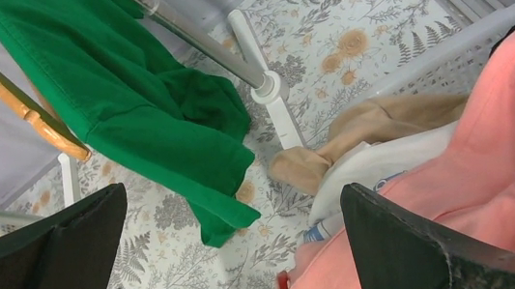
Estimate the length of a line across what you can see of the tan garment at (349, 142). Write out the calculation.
Actual size ≈ 20.1 cm
Edge pixels: (278, 180), (439, 95)
Apparent size = √((439 - 278)² + (180 - 95)²) = 182 px
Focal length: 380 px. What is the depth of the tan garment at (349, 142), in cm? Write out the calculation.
Distance = focal length × actual size / apparent size = 380 × 20.1 / 182 = 42.0 cm
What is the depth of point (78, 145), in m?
0.307
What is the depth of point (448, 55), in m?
0.387
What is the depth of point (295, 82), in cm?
60.2
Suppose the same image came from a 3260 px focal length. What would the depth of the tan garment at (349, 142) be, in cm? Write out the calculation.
Distance = focal length × actual size / apparent size = 3260 × 20.1 / 182 = 360.0 cm
